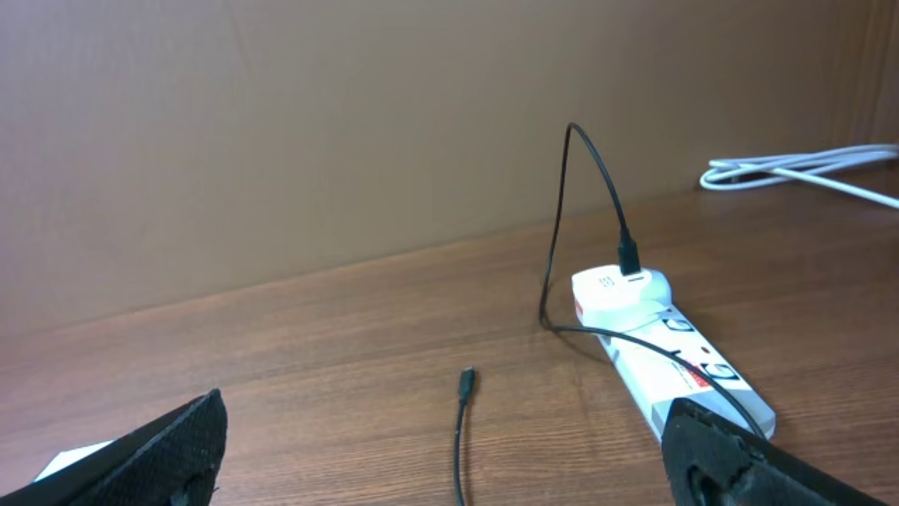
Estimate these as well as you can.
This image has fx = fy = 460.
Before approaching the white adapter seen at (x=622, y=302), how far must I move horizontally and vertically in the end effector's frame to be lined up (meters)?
Right 0.129 m, down 0.101 m.

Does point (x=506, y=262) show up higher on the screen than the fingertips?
Yes.

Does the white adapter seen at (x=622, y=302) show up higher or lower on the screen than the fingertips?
Higher.

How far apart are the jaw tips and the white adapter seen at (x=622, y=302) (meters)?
0.272 m.

